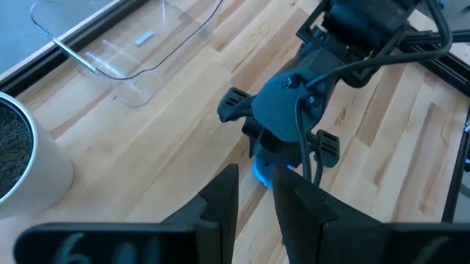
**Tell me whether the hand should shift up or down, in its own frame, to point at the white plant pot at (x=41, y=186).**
down

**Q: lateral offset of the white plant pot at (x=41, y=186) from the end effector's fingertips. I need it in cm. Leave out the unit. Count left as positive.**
+22.2

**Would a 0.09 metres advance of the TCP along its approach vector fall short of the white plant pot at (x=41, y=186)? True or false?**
True.

